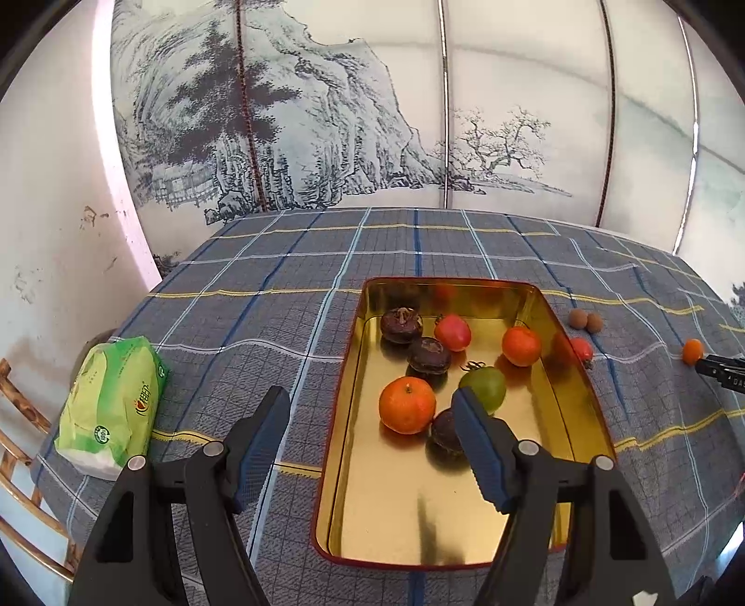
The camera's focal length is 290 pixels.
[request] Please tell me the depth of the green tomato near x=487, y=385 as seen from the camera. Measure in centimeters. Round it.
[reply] 19 centimeters
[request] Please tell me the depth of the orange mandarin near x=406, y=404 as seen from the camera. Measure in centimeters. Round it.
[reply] 18 centimeters
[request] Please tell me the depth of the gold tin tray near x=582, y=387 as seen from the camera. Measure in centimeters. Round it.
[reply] 17 centimeters
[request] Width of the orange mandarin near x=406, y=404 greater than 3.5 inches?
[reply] No
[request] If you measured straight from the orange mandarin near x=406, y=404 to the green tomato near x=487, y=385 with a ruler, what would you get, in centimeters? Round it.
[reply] 6 centimeters
